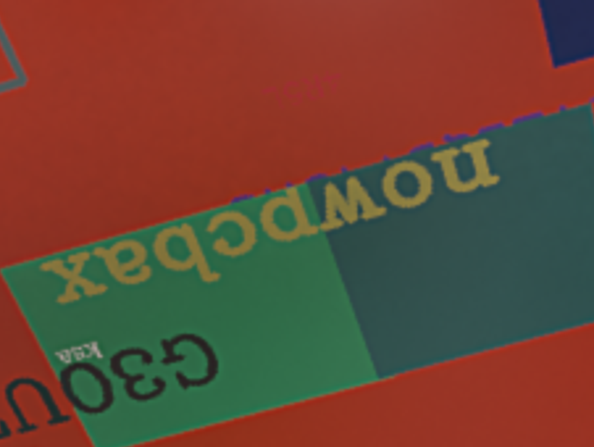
Input: Is the book at (243, 266) at less than 8 cm from the camera?
Output: No.
Input: The book at (243, 266) from the spot at pixel (463, 169), distance?
Output: 3.9 cm.
Input: please estimate depth for the spot at pixel (571, 272)
Output: 17.8 cm.
